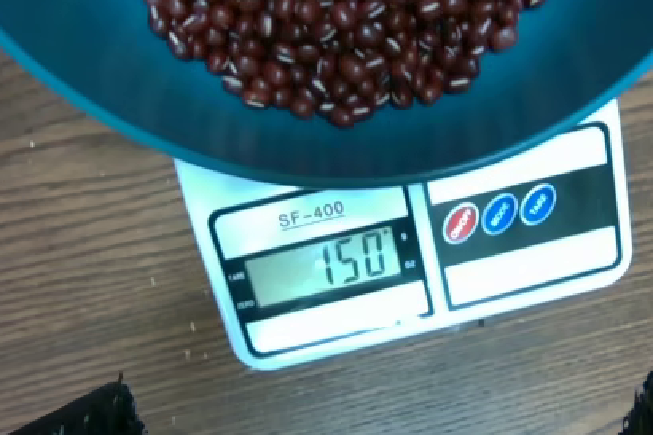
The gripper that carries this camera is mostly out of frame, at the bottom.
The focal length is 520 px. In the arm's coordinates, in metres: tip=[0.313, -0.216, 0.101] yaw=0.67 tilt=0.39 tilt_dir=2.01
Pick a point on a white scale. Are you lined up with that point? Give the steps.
White scale: pixel (351, 270)
Where the gripper would land: (368, 305)
Error right in the picture ≈ -0.006 m
Error up in the picture ≈ 0.014 m
Picture right, in the arm's axes = (cos(yaw), sin(yaw)) = (cos(0.67), sin(0.67)) = (0.784, 0.621)
Picture up, in the arm's axes = (-sin(yaw), cos(yaw)) = (-0.621, 0.784)
Move = error right × picture right + error up × picture up = -0.006 × (0.784, 0.621) + 0.014 × (-0.621, 0.784) = (-0.013, 0.007) m
Goal = tip + move = (0.313, -0.216) + (-0.013, 0.007) = (0.300, -0.209) m
Length of the move = √((-0.013)² + 0.007²) = 0.015 m
Lined up (within 0.02 m)? 0.015 < 0.02, so yes
